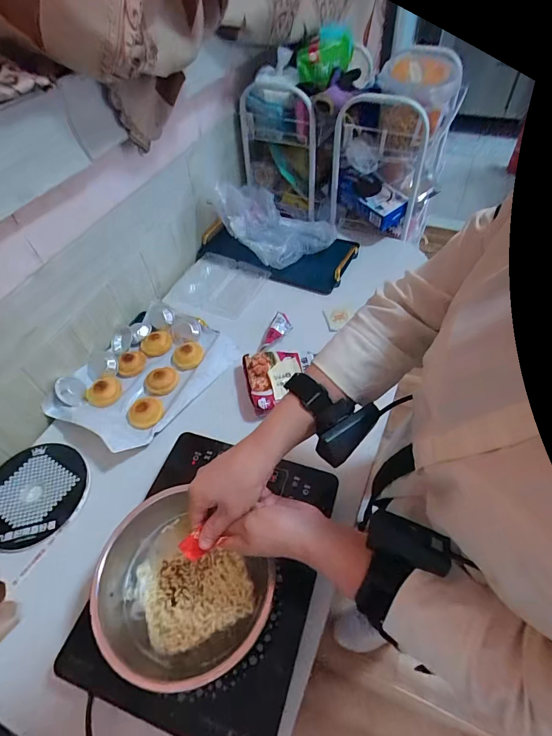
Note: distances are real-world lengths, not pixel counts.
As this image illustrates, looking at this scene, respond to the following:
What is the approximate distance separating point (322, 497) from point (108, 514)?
35.7 cm

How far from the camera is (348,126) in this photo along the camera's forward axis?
932 mm

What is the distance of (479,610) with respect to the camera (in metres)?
0.310

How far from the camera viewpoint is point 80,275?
2.455 feet

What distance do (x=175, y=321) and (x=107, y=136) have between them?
14.15 inches

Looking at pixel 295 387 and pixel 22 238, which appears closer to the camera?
pixel 295 387

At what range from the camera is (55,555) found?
606 mm

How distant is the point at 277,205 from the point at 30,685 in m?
1.138

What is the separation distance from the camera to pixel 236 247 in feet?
3.223

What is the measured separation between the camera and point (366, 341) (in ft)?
1.275

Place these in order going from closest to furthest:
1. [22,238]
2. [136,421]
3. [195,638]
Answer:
[195,638], [22,238], [136,421]

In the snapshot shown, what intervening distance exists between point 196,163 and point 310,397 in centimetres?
84.8

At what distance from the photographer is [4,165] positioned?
541 millimetres

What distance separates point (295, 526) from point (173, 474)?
1.037 ft

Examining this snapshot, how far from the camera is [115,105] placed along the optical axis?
662 millimetres

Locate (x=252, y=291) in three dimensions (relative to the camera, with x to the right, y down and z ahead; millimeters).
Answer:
(-59, -189, 960)

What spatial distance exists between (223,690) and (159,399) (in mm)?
471

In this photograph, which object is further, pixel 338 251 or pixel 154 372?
pixel 338 251

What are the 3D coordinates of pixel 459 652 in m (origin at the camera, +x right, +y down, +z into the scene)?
(0.144, 0.223, 0.304)

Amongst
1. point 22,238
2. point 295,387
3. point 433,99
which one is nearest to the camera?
point 295,387

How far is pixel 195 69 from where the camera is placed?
0.742 meters

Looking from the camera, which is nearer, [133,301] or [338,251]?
[133,301]

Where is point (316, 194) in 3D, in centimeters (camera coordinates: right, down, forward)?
(11.7, -50.2, 112.0)
